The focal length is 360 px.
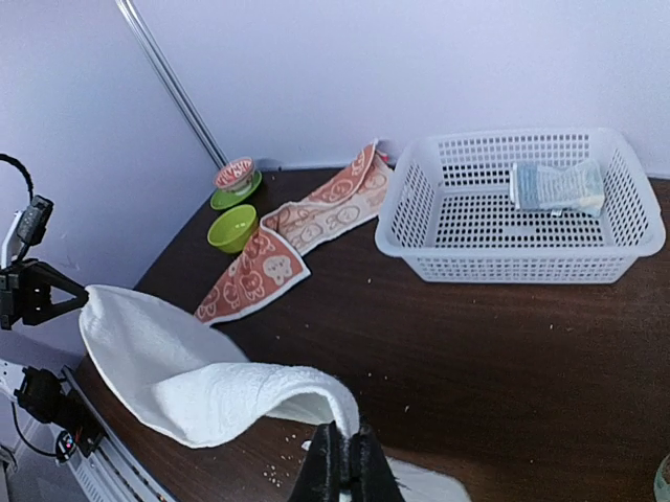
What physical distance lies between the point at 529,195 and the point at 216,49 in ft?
2.377

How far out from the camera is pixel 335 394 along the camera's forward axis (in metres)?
0.094

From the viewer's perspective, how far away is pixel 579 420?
281 millimetres

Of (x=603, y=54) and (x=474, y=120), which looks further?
(x=474, y=120)

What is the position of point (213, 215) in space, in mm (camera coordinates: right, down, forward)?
(-319, -83, 851)

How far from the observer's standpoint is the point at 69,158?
63.8 centimetres

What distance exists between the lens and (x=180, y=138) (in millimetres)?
901

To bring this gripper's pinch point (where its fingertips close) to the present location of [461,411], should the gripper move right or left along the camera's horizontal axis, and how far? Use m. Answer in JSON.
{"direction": "right", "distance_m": 0.130}

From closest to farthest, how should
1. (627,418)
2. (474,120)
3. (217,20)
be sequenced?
(627,418) → (474,120) → (217,20)

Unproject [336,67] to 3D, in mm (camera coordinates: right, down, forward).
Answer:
(-7, -350, 624)

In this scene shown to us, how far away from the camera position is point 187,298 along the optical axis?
0.656 meters

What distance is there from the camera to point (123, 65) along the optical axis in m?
0.707

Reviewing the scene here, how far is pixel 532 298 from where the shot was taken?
0.404 metres

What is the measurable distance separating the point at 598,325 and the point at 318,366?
1.183 ft

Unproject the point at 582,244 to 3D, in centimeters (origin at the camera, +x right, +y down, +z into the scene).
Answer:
(33.7, -0.7, 41.6)

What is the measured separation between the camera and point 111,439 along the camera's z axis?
1.527ft

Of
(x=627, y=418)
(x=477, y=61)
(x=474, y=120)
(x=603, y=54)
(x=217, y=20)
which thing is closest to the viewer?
(x=627, y=418)

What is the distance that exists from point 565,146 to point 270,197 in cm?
61.8

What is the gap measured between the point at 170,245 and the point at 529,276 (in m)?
0.799

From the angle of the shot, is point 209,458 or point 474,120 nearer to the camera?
point 209,458

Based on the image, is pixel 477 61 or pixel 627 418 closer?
pixel 627 418

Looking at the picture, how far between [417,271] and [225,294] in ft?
1.127

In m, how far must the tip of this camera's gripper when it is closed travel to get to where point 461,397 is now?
0.315

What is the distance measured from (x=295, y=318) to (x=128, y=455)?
37.0cm

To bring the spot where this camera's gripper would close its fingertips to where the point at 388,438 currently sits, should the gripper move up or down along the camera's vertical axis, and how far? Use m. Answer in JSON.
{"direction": "down", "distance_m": 0.156}

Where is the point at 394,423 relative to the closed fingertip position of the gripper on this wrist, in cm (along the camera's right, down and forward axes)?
(5.9, 14.1, 27.2)

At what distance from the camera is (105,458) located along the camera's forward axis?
1.443 ft
